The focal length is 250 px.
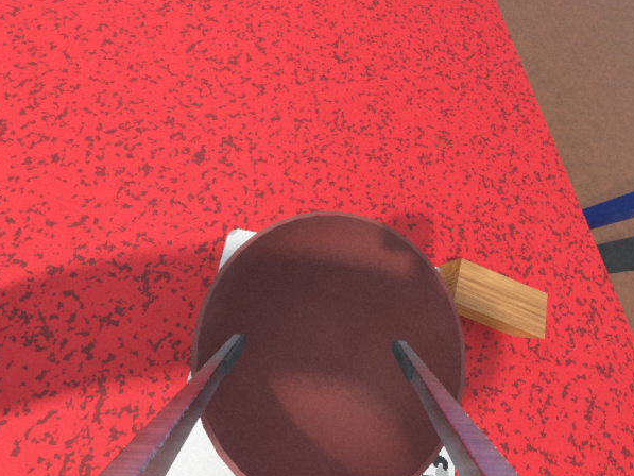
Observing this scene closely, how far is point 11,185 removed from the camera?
0.203 metres

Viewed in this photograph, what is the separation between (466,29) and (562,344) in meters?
0.408

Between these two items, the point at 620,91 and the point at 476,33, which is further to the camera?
the point at 620,91

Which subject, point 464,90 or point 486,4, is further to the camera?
point 486,4

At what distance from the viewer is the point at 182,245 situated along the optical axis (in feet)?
0.685

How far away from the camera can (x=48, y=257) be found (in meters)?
0.192

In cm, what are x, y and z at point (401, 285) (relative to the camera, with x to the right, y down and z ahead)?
(6.6, 3.7, 19.4)

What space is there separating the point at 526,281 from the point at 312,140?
0.837ft

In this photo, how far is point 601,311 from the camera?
0.250m

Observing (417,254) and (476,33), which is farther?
(476,33)

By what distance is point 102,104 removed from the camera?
0.236 m

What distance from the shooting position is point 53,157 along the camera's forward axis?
0.215m

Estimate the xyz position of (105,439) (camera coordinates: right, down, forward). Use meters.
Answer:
(-0.139, 0.133, 0.165)

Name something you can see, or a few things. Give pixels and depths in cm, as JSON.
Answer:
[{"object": "bowl", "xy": [327, 357], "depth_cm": 19.5}, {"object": "block", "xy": [495, 300], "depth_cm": 20.3}]

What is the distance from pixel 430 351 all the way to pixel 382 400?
4.9 centimetres

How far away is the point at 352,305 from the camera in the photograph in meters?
0.209

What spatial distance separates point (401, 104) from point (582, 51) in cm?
249.1

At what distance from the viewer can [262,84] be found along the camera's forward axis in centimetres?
27.0
